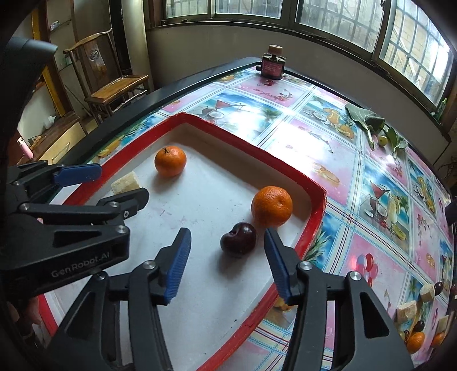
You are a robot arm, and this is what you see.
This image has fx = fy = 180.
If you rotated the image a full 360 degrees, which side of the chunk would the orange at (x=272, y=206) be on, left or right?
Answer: right
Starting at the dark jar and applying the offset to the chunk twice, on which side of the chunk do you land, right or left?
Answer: left
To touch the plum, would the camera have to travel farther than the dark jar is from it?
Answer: no
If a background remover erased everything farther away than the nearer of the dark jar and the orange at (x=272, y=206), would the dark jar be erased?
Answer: yes
